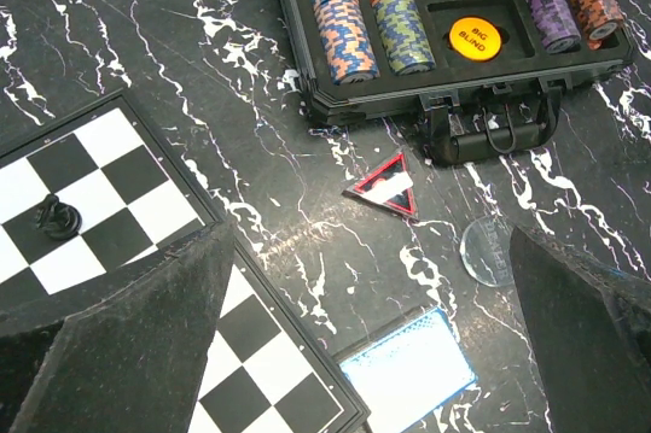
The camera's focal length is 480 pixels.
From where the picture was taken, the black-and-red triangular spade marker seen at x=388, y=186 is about 16.3 in away.
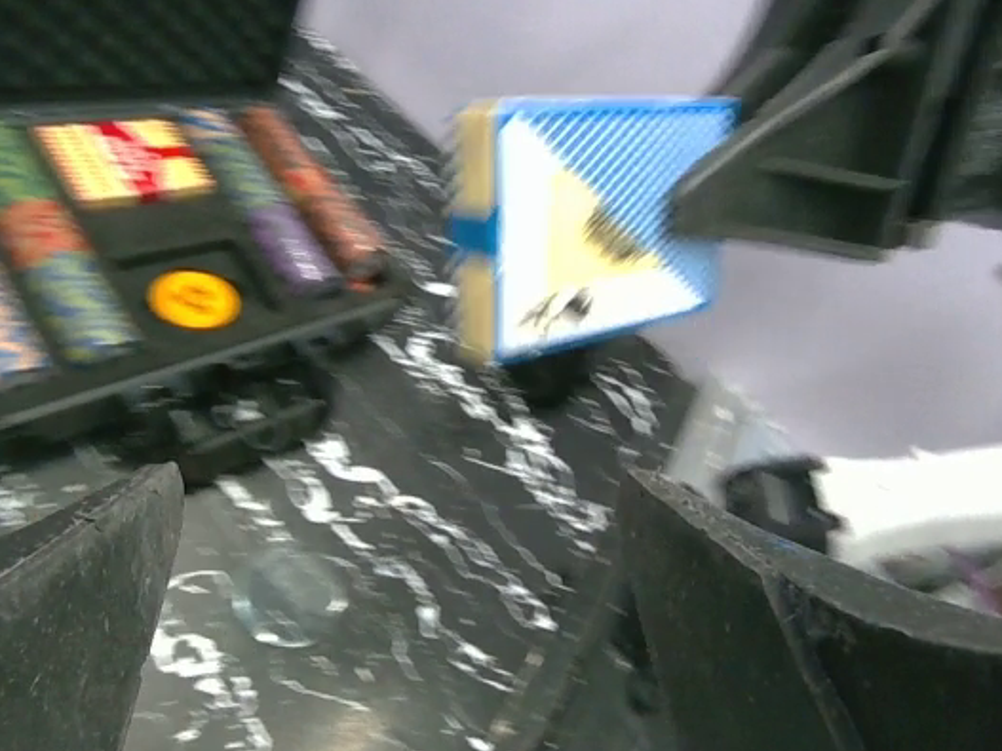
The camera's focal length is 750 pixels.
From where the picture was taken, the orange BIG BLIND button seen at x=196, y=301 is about 19.1 in away.
